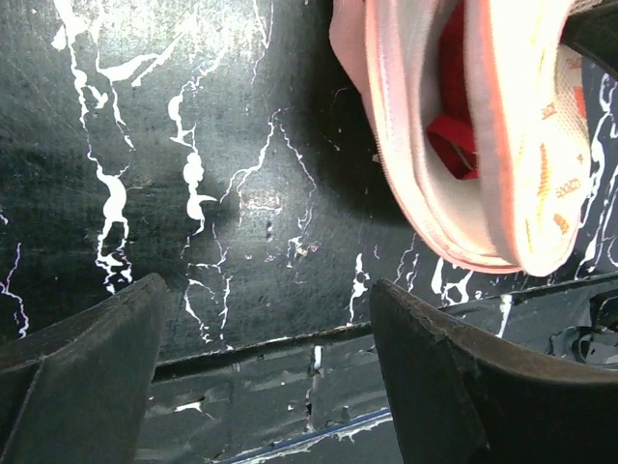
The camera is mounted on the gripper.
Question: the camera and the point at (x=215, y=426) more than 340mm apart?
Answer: no

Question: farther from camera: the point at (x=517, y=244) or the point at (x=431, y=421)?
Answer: the point at (x=517, y=244)

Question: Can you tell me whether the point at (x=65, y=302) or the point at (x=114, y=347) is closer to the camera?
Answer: the point at (x=114, y=347)

